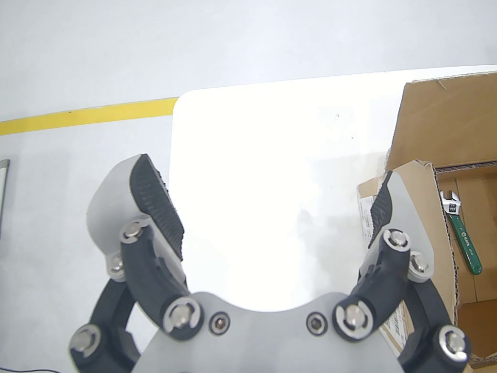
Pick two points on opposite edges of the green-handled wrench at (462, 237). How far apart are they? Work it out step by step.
Actual size ≈ 13.7 cm
Edge pixels: (449, 198), (475, 274)
Apparent size = √((475 - 449)² + (274 - 198)²) = 80 px
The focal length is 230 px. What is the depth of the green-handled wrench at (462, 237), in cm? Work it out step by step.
Depth = focal length × actual size / apparent size = 230 × 13.7 / 80 = 39.4 cm
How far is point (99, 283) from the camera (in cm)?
111.9
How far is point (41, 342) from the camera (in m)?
1.091
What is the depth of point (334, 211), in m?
0.440
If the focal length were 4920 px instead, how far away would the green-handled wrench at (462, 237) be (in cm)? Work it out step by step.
Depth = focal length × actual size / apparent size = 4920 × 13.7 / 80 = 842.5 cm
